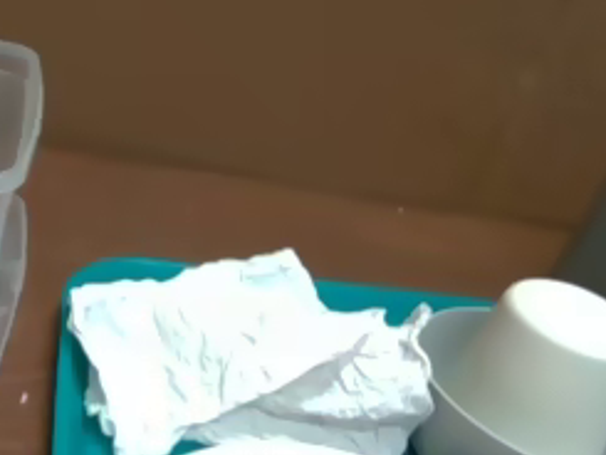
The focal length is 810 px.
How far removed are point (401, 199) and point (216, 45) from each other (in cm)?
19.7

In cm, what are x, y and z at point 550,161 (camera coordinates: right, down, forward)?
(18.8, -5.0, 68.0)

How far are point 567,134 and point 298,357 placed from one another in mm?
400

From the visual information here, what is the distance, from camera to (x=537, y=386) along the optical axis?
13.61 inches

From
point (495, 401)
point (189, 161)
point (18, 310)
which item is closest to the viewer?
point (495, 401)

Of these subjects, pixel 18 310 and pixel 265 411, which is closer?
pixel 265 411

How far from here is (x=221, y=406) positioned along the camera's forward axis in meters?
0.341

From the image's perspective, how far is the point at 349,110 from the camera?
627 millimetres

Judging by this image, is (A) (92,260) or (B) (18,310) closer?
(B) (18,310)

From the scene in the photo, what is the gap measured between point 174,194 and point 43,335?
20.8 cm

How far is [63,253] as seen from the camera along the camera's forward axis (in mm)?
458

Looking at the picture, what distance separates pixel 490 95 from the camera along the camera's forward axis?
64.4 centimetres

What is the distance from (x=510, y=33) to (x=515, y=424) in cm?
35.6

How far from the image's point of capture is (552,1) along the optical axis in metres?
0.619

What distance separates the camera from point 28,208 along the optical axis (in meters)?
0.497

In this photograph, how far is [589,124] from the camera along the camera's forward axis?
0.671 meters

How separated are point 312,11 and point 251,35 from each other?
0.151 feet

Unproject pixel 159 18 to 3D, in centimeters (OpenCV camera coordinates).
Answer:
(-10.3, -14.8, 56.9)

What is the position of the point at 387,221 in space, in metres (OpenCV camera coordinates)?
(0.059, -0.004, 0.628)

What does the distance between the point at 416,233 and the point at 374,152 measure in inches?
2.94

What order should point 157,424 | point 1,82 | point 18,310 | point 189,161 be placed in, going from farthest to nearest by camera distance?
point 189,161 → point 1,82 → point 18,310 → point 157,424

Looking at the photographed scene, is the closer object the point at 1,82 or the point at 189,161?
the point at 1,82

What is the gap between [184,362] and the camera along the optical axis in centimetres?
35.4
